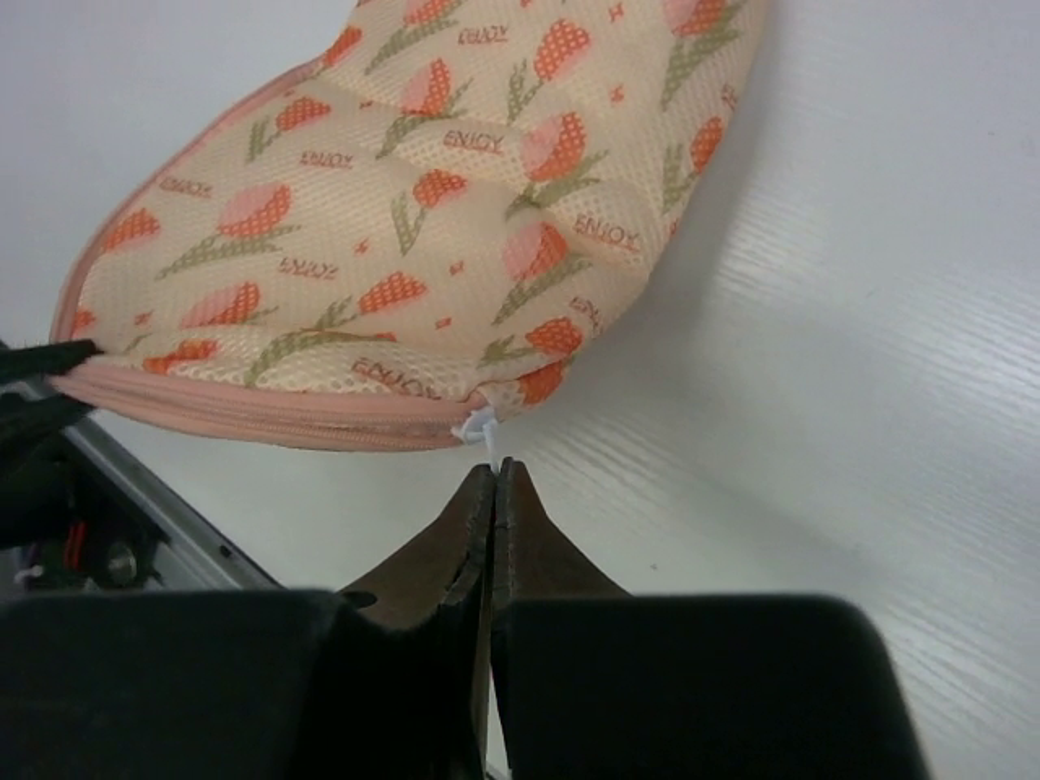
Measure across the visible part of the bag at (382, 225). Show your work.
True span ≈ 20.5 cm
Edges: (104, 225), (675, 225)
Span in pixels = 675 - 104 = 571 px
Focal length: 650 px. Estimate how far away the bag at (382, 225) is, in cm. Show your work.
Depth = focal length × true span / span in pixels = 650 × 20.5 / 571 = 23.3 cm
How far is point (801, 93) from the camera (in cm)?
23.7
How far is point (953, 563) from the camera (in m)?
0.23
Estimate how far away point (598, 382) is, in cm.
28.2
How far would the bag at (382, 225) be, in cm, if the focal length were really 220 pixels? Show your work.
Depth = focal length × true span / span in pixels = 220 × 20.5 / 571 = 7.9 cm
